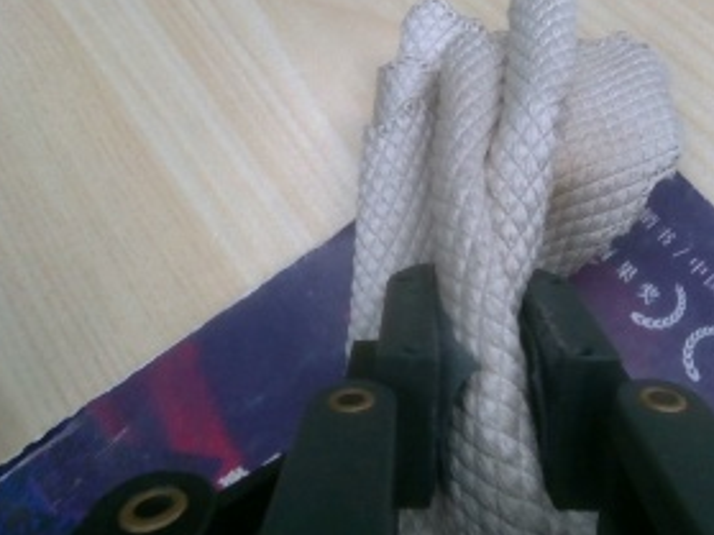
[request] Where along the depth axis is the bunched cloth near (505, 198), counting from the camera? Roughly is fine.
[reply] 8 cm
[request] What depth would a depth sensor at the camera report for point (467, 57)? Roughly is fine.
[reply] 9 cm
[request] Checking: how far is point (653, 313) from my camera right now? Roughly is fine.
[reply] 11 cm
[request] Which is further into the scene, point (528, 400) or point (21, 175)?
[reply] Point (21, 175)
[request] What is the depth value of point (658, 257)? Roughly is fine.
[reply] 12 cm
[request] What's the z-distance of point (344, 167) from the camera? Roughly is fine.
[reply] 14 cm
